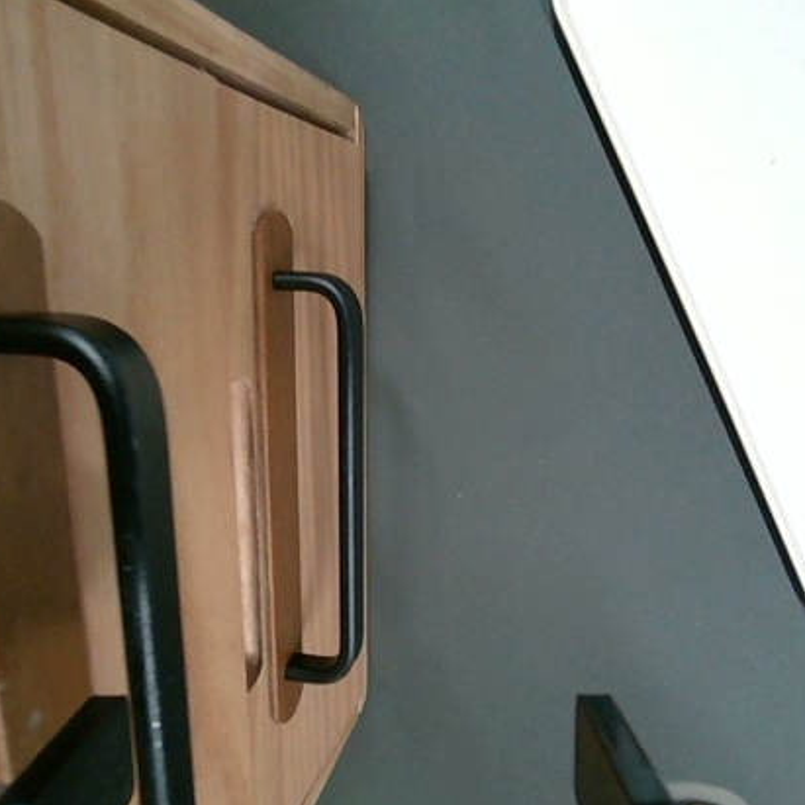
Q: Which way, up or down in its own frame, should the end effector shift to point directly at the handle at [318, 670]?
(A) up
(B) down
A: B
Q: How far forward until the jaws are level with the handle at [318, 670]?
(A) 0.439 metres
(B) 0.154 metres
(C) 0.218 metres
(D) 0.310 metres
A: B
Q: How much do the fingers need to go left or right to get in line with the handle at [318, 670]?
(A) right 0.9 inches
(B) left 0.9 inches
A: B
